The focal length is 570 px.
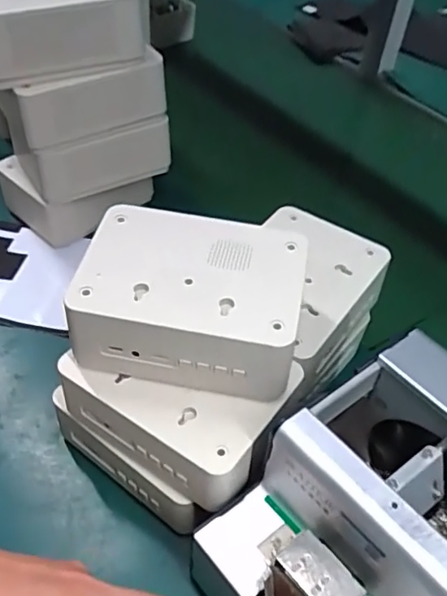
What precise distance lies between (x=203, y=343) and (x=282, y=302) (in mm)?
53

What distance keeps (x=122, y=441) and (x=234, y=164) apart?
527 mm

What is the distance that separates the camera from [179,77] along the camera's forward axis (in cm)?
81.5

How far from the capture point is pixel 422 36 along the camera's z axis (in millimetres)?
1142

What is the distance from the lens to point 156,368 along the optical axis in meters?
0.357

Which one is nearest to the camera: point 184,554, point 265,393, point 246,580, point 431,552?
point 431,552

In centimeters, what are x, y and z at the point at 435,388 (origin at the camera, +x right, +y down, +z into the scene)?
(12.3, 5.3, 33.6)

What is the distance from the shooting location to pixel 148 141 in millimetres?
580

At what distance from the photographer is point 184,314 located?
13.08 inches

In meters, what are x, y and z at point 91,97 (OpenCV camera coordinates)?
(-0.117, -0.174, 0.523)

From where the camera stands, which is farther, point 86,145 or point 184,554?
point 86,145

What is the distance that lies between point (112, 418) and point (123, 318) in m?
0.076

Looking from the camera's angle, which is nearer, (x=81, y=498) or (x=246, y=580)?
(x=246, y=580)

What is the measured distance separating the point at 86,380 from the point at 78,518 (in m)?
0.125

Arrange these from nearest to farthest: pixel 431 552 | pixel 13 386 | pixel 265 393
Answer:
1. pixel 431 552
2. pixel 265 393
3. pixel 13 386

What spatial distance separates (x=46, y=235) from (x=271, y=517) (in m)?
0.402

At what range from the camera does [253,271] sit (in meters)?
0.365

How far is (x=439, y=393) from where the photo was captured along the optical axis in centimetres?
33.4

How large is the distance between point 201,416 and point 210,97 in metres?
0.574

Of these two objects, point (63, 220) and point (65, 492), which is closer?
point (65, 492)

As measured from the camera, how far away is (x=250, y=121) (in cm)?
81.2

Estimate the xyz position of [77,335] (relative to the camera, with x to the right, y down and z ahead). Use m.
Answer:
(-0.090, 0.023, 0.349)

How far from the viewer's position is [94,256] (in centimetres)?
36.2
